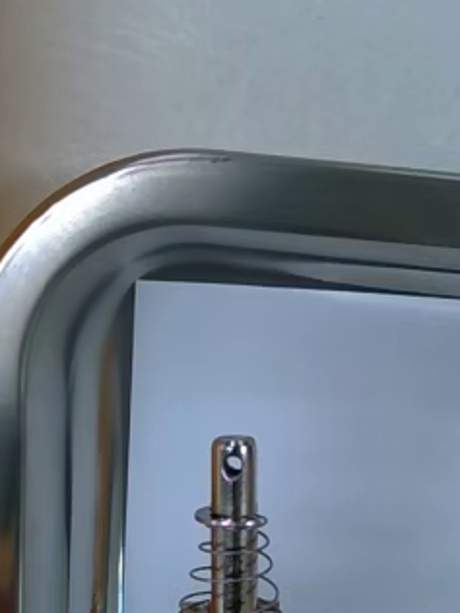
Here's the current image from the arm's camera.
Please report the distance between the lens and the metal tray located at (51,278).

13.1 cm.

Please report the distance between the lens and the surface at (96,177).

12.8 cm.

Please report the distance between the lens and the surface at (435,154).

15.7 cm.

